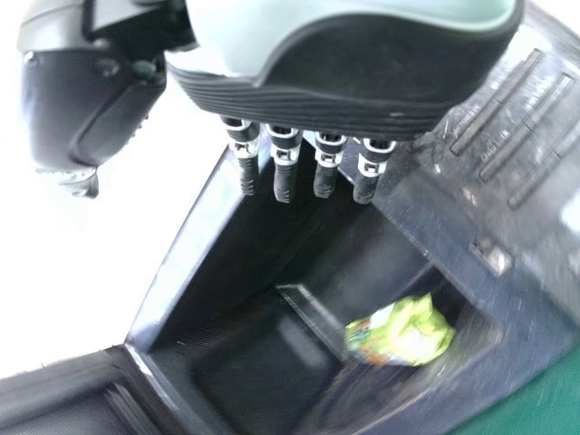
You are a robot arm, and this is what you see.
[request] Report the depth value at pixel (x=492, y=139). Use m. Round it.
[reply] I'd estimate 0.12 m.
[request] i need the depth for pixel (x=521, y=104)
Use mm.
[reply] I'd estimate 119 mm.
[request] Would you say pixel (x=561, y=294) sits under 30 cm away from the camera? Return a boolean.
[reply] True
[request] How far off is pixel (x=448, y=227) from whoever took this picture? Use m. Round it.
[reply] Estimated at 0.15 m.
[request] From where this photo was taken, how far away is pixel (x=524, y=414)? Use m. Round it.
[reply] Pixel (x=524, y=414) sits about 0.13 m away.
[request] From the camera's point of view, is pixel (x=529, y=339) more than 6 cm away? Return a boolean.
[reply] True
